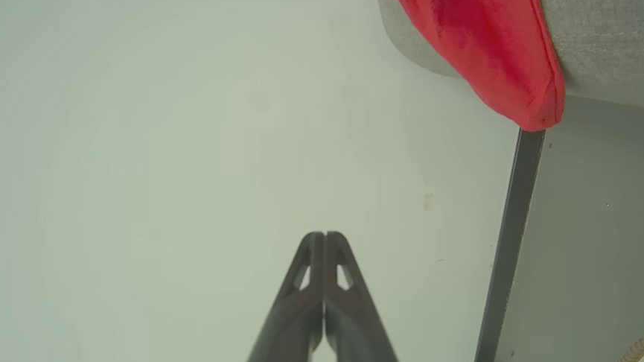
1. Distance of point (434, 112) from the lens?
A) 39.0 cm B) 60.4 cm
B
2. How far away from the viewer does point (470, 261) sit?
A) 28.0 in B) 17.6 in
A
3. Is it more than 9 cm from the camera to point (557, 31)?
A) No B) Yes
B
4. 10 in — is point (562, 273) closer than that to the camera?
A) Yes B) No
B
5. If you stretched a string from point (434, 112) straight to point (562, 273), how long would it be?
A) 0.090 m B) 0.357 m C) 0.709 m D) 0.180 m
B
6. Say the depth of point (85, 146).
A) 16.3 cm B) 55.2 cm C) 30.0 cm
B
